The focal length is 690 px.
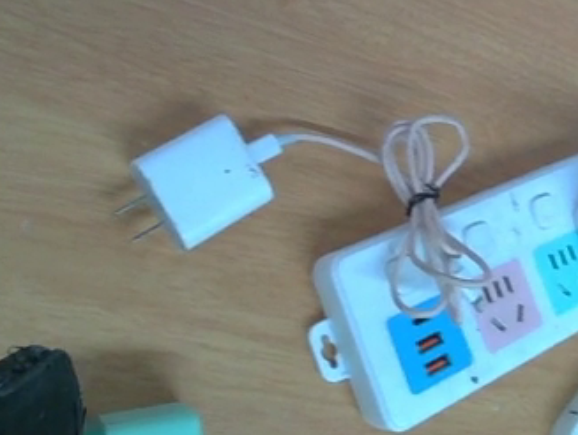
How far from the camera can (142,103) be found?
1.009 feet

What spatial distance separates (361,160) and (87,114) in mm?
125

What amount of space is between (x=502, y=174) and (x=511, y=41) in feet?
0.258

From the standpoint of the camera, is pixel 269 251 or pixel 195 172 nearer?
pixel 195 172

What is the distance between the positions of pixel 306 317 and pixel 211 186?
7.6 cm

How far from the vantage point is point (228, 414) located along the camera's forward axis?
0.301 m

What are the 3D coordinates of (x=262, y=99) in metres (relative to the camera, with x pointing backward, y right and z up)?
(-0.324, -0.012, 0.055)

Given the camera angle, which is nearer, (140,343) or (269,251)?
(140,343)

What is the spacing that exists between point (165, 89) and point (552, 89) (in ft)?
0.706

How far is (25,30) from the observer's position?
29.7cm

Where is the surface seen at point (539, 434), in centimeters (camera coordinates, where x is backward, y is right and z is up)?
(-34.3, 12.5, -10.8)

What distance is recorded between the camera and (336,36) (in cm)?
34.0

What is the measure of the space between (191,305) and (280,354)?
0.144 feet

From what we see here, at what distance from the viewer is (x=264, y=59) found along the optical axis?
0.326 metres

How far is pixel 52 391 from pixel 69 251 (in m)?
0.204

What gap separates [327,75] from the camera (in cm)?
33.5

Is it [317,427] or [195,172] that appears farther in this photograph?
[317,427]

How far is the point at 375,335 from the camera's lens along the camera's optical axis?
0.293 m

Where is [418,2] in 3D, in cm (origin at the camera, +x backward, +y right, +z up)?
(-35.7, 6.9, 11.5)

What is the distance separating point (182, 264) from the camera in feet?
0.997

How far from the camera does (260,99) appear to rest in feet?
1.063
